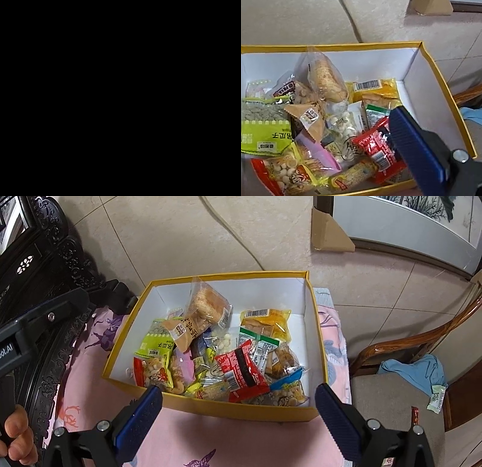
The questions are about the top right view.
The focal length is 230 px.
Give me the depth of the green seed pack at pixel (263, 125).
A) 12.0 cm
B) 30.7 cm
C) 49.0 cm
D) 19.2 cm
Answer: B
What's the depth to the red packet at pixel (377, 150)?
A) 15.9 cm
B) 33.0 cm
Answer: B
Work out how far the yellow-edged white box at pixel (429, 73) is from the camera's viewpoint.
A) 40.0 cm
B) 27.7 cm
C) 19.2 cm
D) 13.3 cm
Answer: A
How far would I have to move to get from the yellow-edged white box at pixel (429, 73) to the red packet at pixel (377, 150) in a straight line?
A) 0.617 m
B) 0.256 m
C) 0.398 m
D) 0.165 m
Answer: D
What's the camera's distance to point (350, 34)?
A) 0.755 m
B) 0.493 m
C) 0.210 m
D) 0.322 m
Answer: B
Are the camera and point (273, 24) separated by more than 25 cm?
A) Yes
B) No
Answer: A
